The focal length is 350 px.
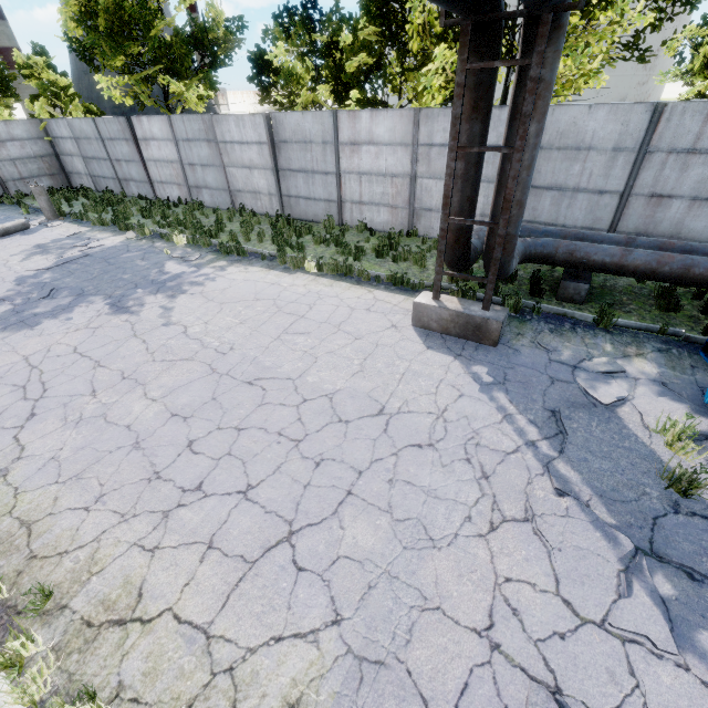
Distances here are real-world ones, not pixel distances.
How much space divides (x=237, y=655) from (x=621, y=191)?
1186cm

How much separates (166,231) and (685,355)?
15.7 metres

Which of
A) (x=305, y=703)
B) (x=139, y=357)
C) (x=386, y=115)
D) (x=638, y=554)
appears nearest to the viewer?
(x=305, y=703)

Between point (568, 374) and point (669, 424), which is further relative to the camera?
point (568, 374)

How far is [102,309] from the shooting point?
867 cm

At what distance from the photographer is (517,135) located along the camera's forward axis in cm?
516

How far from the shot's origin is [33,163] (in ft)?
67.9

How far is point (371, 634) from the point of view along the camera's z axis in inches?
126

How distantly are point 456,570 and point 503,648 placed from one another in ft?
2.27

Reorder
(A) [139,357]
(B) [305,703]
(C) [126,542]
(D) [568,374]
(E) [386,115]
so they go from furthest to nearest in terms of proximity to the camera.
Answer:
(E) [386,115]
(A) [139,357]
(D) [568,374]
(C) [126,542]
(B) [305,703]

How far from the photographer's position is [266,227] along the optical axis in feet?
46.1

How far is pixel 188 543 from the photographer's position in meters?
3.93

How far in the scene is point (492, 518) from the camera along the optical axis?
4.05 m

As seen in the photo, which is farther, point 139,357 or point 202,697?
point 139,357

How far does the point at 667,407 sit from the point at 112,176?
25561 mm

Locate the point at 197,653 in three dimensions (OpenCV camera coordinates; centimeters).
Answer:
(-139, 265, 314)

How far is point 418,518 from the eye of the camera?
4.09 metres

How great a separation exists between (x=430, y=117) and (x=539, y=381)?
8.63 metres

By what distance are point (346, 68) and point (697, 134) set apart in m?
10.5

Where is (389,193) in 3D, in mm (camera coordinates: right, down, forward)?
(1233, -5520, 12141)

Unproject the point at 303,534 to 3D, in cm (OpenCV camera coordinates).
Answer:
(-56, 203, 397)

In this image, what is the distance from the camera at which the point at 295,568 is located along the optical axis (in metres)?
3.69

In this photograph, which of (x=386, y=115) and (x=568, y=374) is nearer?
(x=568, y=374)
